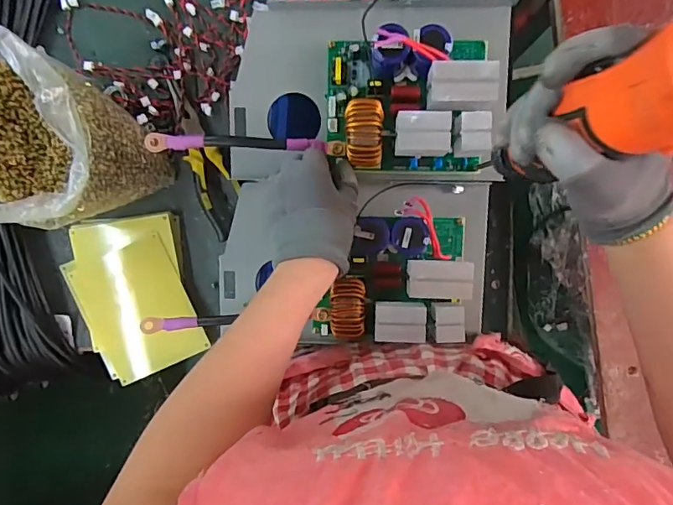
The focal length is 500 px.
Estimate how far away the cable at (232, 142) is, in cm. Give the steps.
Opposite edges: (144, 142), (345, 147)
True span ≈ 19.6 cm
Span in the image = sqrt((345 - 144)^2 + (147 - 142)^2) = 201 px
Distance from the camera = focal length * true span / span in the image = 500 * 19.6 / 201 = 48.8 cm
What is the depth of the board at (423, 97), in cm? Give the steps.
Opposite edges: (326, 92), (498, 90)
True span ≈ 15.7 cm
Span in the image = sqrt((498 - 326)^2 + (92 - 90)^2) = 172 px
Distance from the camera = focal length * true span / span in the image = 500 * 15.7 / 172 = 45.6 cm
